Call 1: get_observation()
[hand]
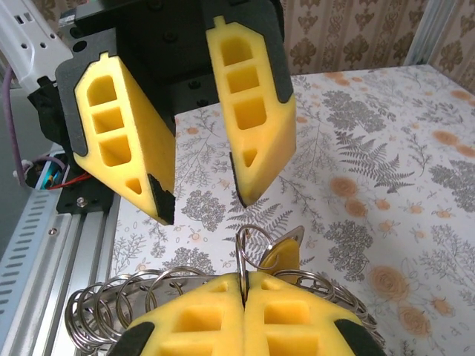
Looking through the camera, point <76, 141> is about 4.2 inches away.
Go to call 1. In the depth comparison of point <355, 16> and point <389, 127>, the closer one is point <389, 127>.
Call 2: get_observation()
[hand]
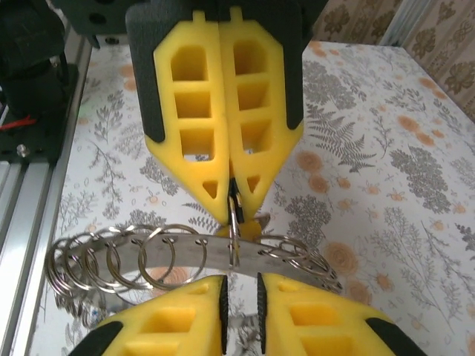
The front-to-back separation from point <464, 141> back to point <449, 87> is 5.1 inches.
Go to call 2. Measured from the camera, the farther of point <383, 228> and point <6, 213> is point <383, 228>.
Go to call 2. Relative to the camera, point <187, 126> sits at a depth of 3.5 inches.
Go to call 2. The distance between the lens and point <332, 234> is 13.9 inches.
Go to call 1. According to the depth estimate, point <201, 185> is 16.8 inches from the camera.
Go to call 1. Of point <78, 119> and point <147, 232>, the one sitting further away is point <147, 232>.
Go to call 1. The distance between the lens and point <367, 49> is 29.5 inches.
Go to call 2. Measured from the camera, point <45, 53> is 12.7 inches away.
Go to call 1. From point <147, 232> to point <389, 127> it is 17.8 inches.
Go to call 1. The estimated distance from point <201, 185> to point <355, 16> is 22.8 inches.
